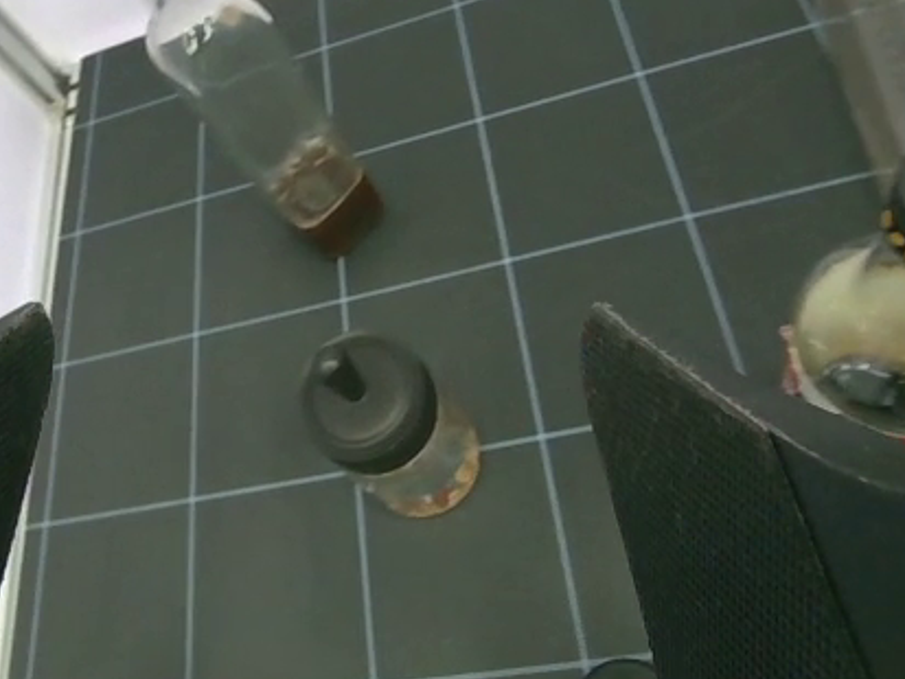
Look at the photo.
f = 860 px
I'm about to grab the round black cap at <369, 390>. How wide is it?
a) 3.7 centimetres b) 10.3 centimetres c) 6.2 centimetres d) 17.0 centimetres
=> c
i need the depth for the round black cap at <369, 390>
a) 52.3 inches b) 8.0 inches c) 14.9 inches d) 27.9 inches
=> c
